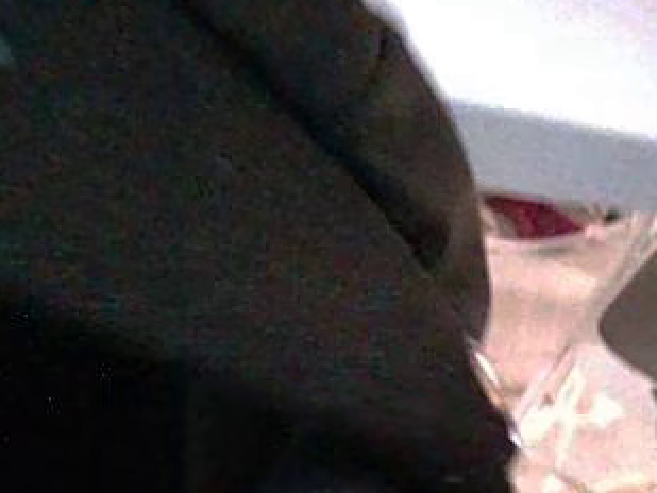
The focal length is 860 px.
what is distance of the surface at (224, 158) to the camera
~7.9 cm.
Could you figure out which of the surface at (649, 69) and the surface at (69, 151) is farther away?
The surface at (649, 69).
If I drew a straight line from the surface at (115, 126) to the surface at (305, 336), how long would it be?
~2.2 cm.
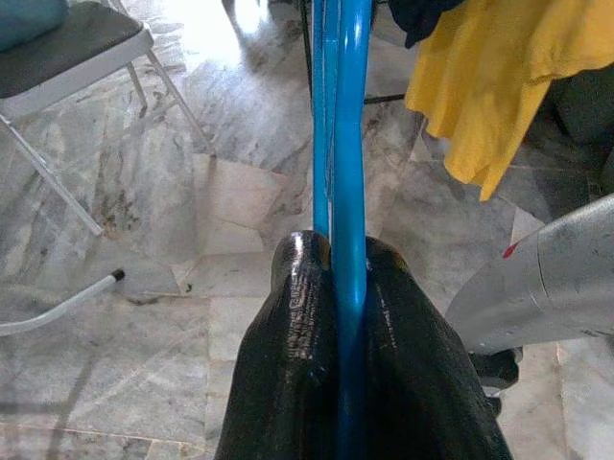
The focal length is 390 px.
what is distance of the surface at (37, 222) to the camera
~110.0 cm.
Could you figure out which of the surface at (179, 145) and the surface at (416, 218) is farther away?
The surface at (179, 145).
If I drew a straight line from the surface at (416, 218) to the surface at (179, 145), how long would it be?
~77.1 cm.
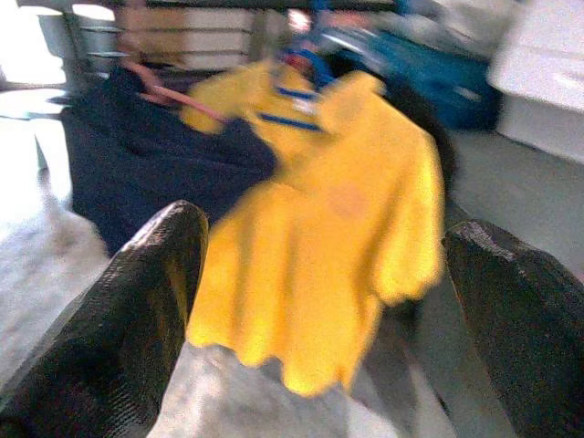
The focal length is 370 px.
what is distance of the surface at (369, 138) to the camera
~47.0 cm.
Could you figure out which of the surface at (42, 303) and the surface at (257, 415) is farther away?
The surface at (42, 303).
If I drew a straight line from the surface at (257, 415) to the surface at (42, 303), how long would it be?
~69.4 cm.
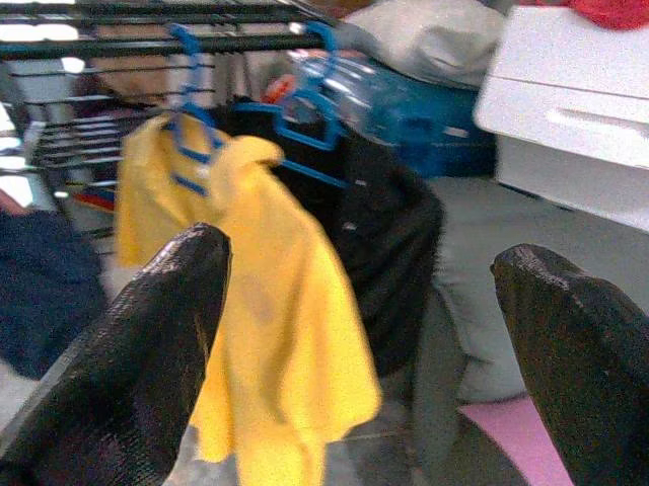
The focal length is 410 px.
what is distance of the surface at (271, 186) to the camera
~36.4 cm.
Could you figure out which of the surface at (164, 166) and the surface at (603, 147) is farther away?
The surface at (603, 147).
If I drew a straight line from the surface at (316, 238) to the surface at (164, 166), how long would it be?
~20.8 cm.
